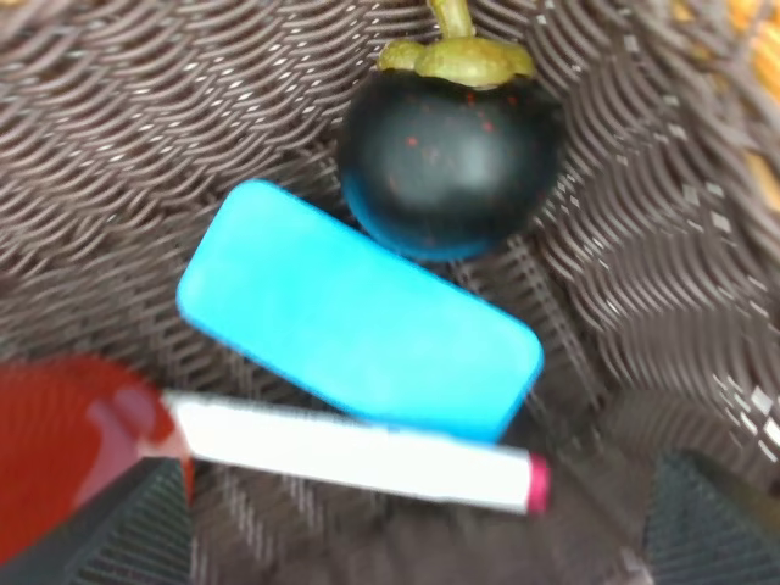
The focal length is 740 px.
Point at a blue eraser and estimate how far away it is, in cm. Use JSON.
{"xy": [283, 283], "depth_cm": 23.1}
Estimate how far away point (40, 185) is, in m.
0.224
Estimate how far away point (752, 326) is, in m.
0.175
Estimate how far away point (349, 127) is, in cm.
19.9
